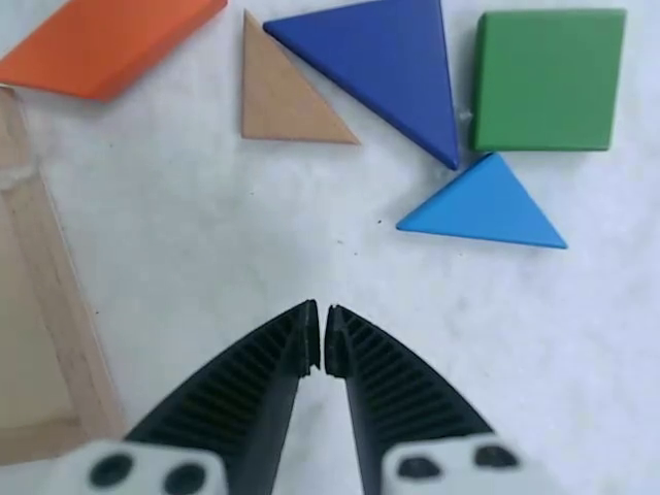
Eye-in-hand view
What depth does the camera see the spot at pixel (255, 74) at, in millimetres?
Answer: 130 mm
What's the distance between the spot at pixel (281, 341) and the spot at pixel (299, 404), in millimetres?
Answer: 53 mm
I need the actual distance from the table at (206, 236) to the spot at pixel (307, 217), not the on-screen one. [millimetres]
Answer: 33 mm
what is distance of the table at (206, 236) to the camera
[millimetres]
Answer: 147 mm
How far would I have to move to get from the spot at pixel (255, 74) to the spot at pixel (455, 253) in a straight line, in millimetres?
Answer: 78 mm
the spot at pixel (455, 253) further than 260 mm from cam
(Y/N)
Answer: N
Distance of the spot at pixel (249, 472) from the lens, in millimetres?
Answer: 81 mm
